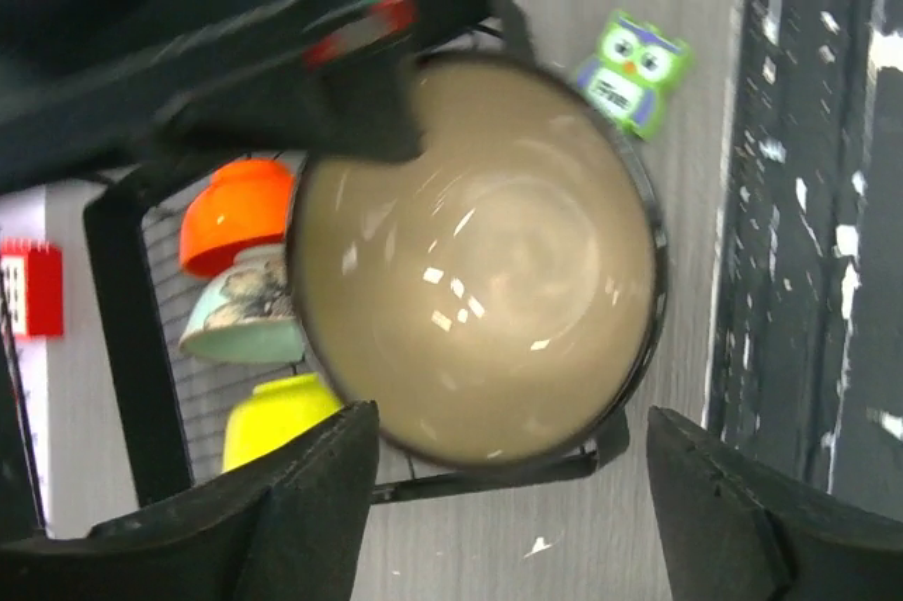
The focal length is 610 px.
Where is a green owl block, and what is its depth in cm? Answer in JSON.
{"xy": [627, 77], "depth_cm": 34.6}
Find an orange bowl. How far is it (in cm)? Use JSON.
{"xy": [238, 211], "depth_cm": 37.7}
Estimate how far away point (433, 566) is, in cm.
44.7
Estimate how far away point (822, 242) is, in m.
0.322
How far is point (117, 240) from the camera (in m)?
0.526
